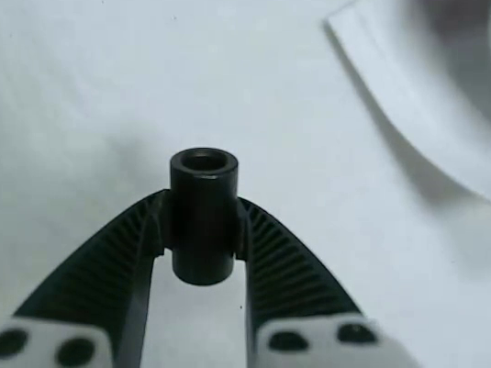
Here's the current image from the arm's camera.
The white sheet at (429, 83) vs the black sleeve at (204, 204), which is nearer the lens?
The black sleeve.
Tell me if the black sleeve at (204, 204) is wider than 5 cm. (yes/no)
No.
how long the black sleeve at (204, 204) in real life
4 cm.
